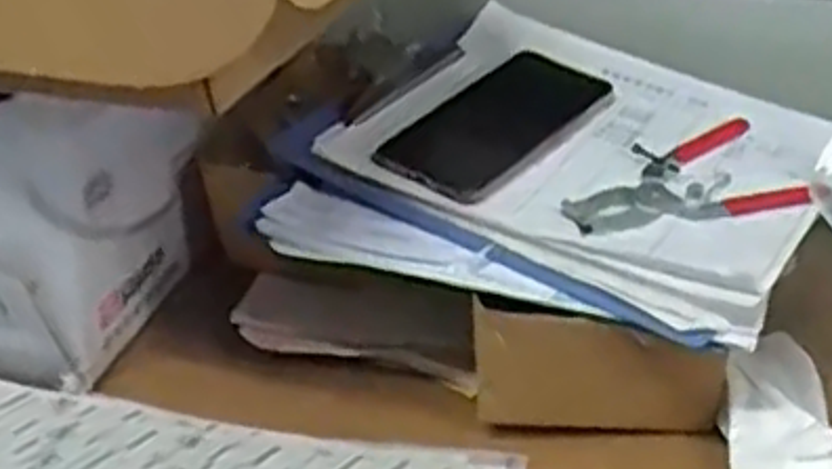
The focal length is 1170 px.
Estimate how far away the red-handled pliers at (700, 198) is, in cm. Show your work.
Edges: (574, 225), (809, 186)
Real span across the line of sight ≈ 14.8 cm
Apparent span = √((809 − 574)² + (225 − 186)²) = 238 px
Distance from the camera = focal length × real span ÷ apparent span = 1170 × 14.8 ÷ 238 = 72.8 cm
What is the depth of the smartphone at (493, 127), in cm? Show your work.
Edges: (372, 160), (611, 84)
Real span across the line of sight ≈ 16.4 cm
Apparent span = √((611 − 372)² + (160 − 84)²) = 251 px
Distance from the camera = focal length × real span ÷ apparent span = 1170 × 16.4 ÷ 251 = 76.4 cm
